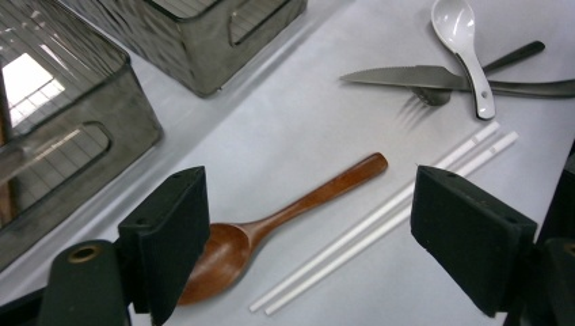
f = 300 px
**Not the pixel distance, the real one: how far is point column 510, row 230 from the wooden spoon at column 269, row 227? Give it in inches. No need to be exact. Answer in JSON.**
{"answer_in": 6}

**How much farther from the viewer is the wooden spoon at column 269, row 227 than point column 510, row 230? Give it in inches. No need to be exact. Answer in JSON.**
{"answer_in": 5}

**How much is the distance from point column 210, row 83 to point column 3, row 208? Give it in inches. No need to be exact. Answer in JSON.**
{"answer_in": 6}

